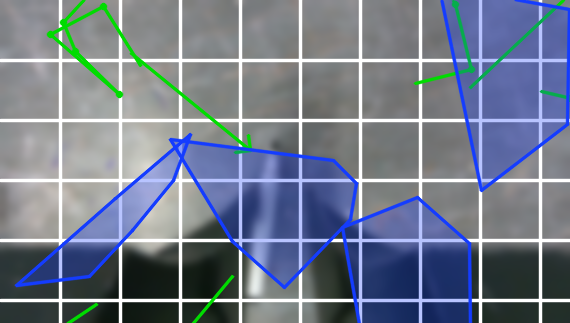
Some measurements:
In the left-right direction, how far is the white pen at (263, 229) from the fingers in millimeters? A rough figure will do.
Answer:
9 mm to the left
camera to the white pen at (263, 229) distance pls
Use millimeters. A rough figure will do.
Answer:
About 150 mm
